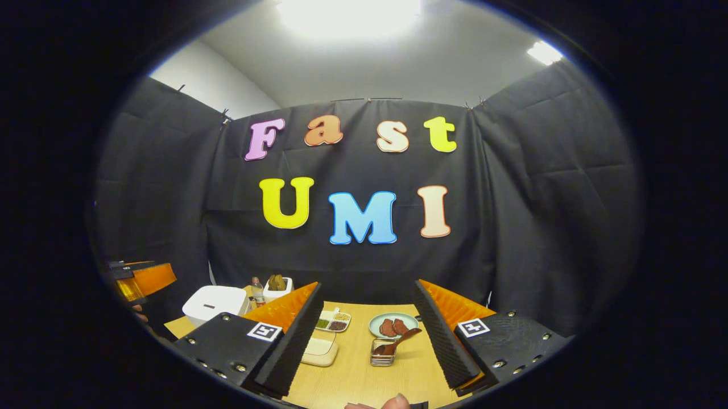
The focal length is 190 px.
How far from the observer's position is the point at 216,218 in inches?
34.14

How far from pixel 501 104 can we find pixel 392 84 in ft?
6.41

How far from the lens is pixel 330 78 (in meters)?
1.96

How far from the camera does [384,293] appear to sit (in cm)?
86.4

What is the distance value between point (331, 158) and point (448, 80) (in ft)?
7.84

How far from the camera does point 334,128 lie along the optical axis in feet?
3.24

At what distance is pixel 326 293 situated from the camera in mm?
866

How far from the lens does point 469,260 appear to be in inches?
32.14

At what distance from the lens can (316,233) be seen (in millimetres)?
906

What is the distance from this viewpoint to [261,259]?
87.0 cm

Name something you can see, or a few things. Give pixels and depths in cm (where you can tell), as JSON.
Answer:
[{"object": "wooden spoon", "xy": [402, 338]}, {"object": "wire chopstick holder", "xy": [383, 353]}, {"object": "small bottle", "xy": [257, 289], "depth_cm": 58.2}]

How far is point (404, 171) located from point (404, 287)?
0.70 metres

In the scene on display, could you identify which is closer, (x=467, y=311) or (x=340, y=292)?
(x=467, y=311)

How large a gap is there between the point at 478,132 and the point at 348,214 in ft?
3.25

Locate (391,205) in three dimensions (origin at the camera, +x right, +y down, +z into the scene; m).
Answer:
(0.126, -0.017, 0.926)

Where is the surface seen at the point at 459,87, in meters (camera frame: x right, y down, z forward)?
(1.380, -2.047, 1.881)

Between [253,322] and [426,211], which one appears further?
[426,211]

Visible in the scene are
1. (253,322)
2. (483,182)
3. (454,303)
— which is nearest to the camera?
(253,322)
